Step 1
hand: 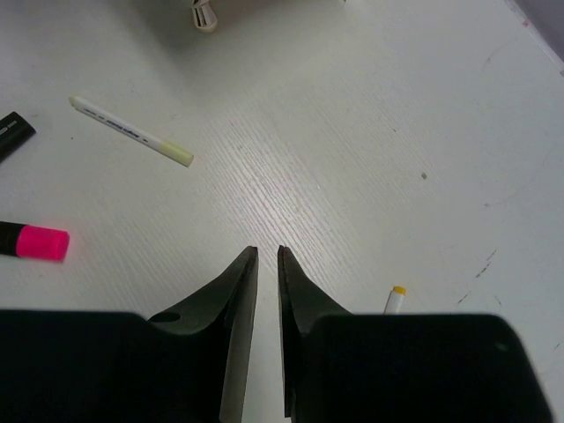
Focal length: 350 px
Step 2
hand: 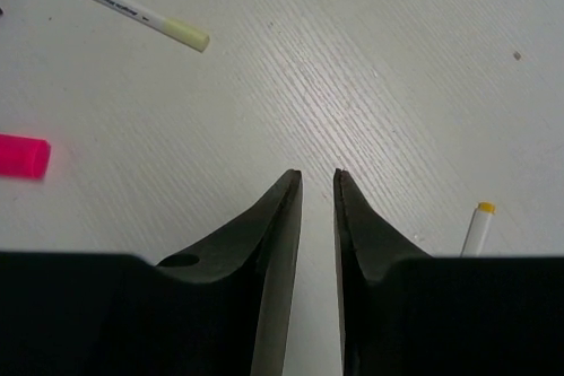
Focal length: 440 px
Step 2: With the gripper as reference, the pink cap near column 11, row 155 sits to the left.
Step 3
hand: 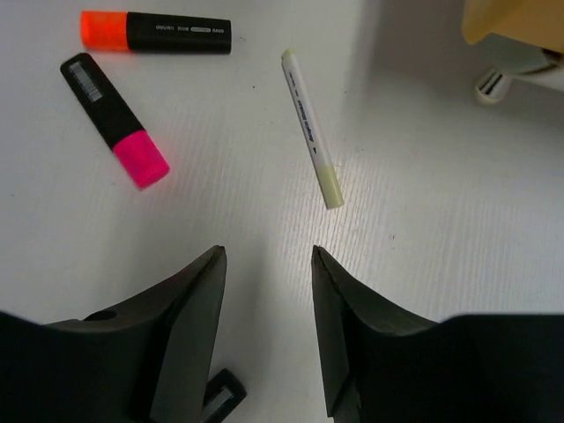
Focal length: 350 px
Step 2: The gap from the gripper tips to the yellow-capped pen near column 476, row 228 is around 20.4 centimetres.
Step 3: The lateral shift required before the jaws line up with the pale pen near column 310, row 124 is 2.6 centimetres right.
